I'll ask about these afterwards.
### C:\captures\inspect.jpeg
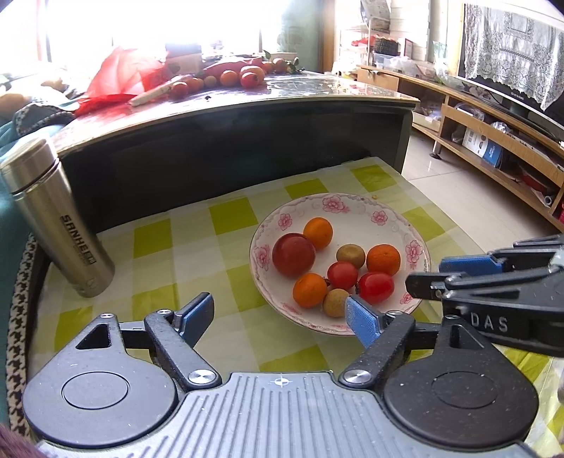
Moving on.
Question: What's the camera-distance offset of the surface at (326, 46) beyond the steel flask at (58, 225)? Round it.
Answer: 206 centimeters

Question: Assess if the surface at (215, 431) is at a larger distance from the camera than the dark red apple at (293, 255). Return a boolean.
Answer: false

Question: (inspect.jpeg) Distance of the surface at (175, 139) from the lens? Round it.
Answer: 29 centimeters

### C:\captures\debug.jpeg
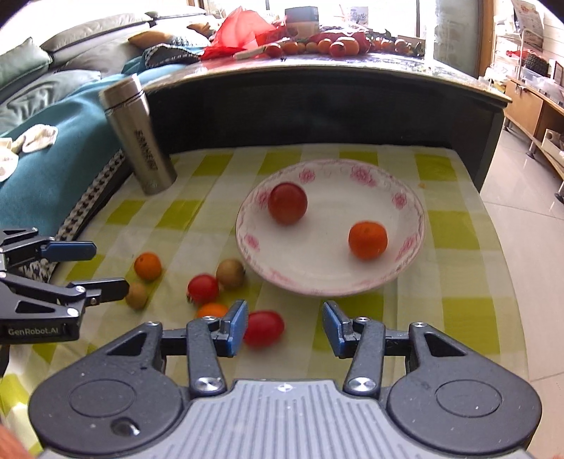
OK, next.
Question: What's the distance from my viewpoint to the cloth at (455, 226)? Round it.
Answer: 25 centimeters

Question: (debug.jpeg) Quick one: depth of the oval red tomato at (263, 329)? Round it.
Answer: 19 centimeters

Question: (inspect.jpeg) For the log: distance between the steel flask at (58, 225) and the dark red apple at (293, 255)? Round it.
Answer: 24 centimeters

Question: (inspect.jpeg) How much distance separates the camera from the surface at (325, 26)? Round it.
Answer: 211 centimeters

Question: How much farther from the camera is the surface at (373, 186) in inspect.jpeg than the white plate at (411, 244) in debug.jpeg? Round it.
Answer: 16 centimeters

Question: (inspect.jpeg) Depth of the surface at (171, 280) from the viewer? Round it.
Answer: 27 centimeters

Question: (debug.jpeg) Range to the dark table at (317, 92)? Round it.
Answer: 32 centimeters

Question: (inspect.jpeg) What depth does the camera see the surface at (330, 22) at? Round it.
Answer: 200 centimeters

